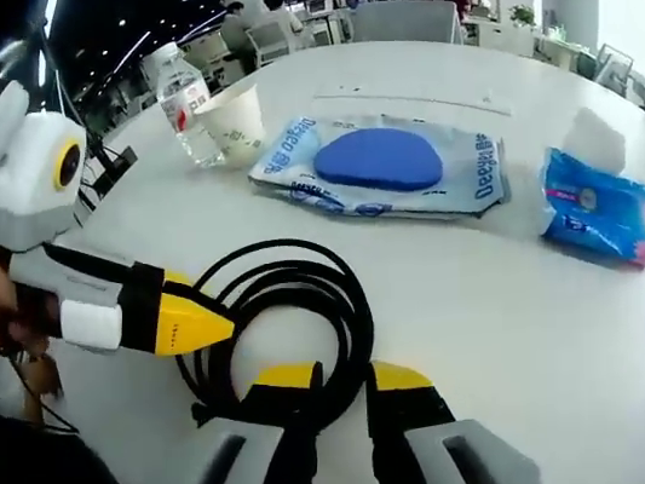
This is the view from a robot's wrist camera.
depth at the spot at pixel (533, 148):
19.6 cm
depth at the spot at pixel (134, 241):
26.6 cm
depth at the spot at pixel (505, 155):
19.7 cm
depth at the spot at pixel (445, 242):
15.8 cm
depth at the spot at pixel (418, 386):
8.0 cm
